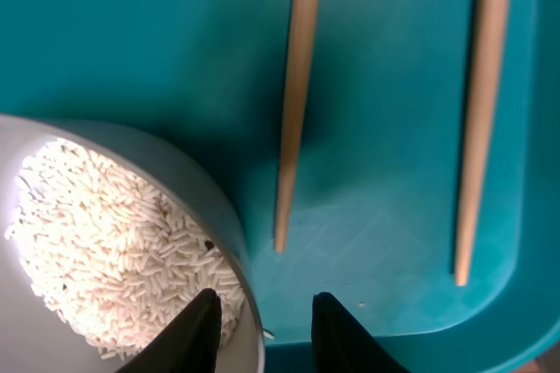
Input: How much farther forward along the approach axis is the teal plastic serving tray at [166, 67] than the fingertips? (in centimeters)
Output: about 4 centimeters
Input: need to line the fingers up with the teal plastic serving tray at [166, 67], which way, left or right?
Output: left
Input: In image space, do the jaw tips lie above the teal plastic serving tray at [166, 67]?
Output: no
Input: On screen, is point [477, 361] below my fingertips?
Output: yes
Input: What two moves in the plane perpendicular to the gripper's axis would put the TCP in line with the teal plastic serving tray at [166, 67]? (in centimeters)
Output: left: 3 centimeters / up: 6 centimeters
